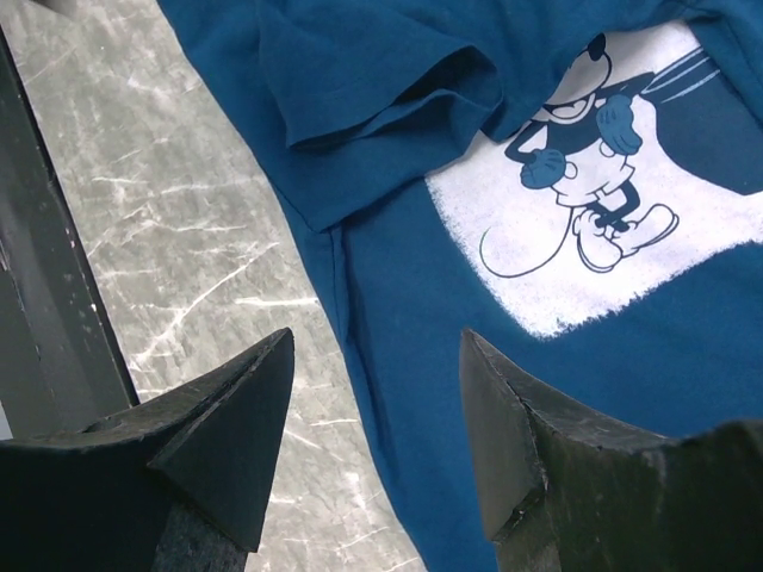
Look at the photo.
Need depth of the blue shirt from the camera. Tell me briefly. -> Estimated at 24.4 centimeters.
